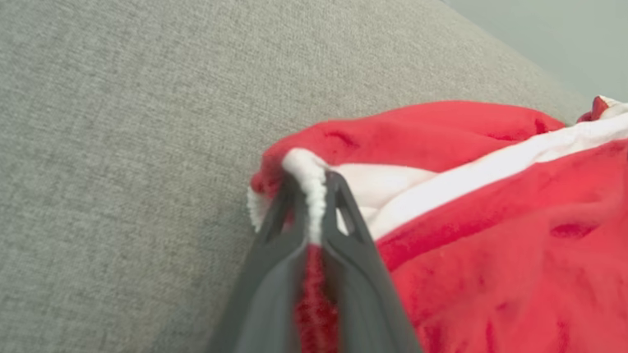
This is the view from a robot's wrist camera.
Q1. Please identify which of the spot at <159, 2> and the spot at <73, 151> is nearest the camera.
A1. The spot at <73, 151>

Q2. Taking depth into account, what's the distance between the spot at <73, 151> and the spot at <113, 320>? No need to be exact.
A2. 0.05 metres

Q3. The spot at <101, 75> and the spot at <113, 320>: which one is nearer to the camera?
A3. The spot at <113, 320>

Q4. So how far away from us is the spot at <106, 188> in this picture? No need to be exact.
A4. 0.11 metres

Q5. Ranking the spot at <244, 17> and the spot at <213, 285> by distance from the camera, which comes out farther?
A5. The spot at <244, 17>

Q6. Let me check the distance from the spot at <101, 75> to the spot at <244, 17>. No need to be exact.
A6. 0.07 metres

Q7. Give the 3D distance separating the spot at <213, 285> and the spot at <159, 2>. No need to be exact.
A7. 0.11 metres

